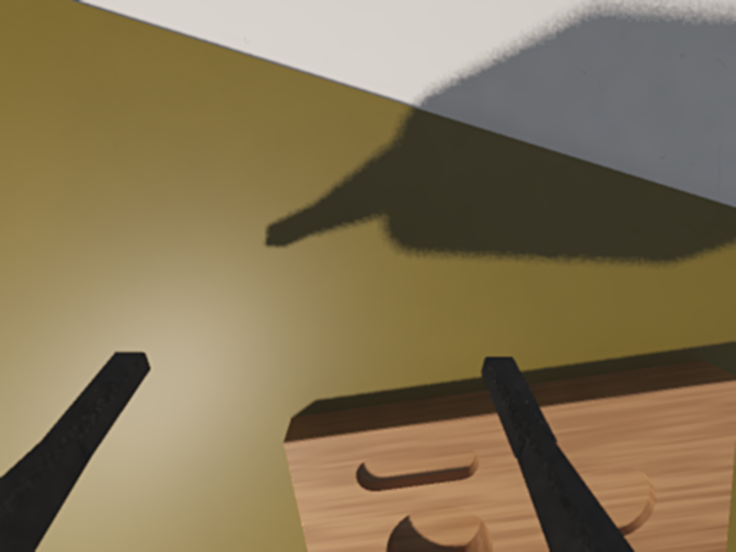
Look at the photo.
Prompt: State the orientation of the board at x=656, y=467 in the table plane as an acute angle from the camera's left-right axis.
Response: 8 deg

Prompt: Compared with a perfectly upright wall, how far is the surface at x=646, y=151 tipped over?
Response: 90 deg

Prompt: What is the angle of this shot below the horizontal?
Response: 77 deg

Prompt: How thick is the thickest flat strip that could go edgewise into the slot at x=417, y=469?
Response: 1.7 cm

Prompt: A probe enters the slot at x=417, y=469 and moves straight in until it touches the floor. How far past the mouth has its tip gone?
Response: 0.6 cm

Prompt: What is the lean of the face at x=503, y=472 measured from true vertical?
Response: 90 deg

